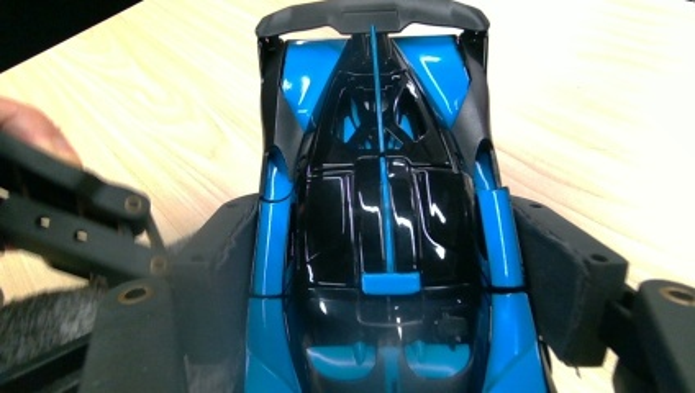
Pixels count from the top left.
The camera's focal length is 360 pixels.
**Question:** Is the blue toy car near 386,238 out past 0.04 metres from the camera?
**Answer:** Yes.

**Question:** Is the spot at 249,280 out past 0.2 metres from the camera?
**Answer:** No.

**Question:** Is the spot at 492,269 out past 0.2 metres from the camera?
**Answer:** No.

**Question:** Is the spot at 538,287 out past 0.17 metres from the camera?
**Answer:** No.

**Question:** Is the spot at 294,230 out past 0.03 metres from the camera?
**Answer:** Yes.

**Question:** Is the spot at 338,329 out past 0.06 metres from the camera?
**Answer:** Yes.

